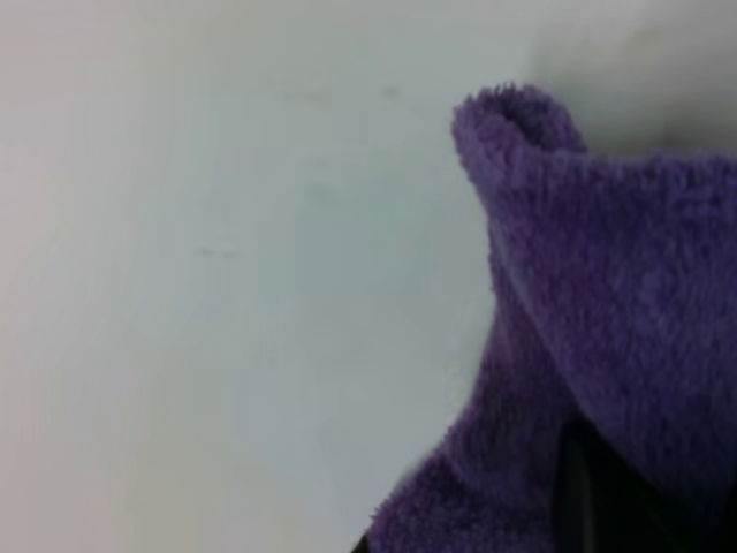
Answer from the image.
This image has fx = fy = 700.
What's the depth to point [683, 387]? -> The depth is 107 mm.
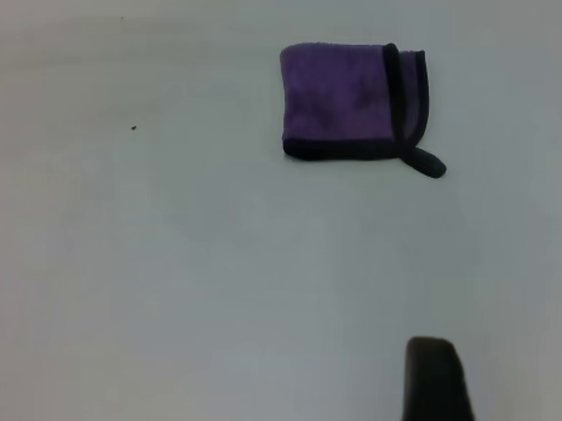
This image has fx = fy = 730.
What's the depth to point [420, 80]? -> The depth is 601 mm.
